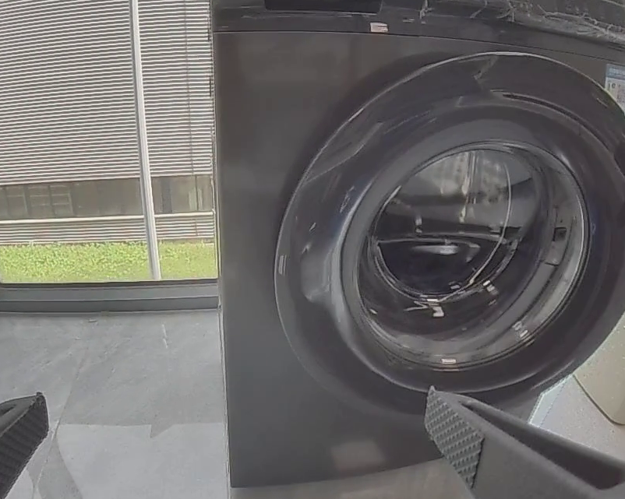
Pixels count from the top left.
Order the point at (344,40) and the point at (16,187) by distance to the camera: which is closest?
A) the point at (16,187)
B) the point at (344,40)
B
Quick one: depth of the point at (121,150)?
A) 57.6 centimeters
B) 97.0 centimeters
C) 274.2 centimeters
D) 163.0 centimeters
B
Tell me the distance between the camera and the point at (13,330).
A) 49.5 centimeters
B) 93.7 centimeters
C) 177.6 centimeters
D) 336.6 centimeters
B
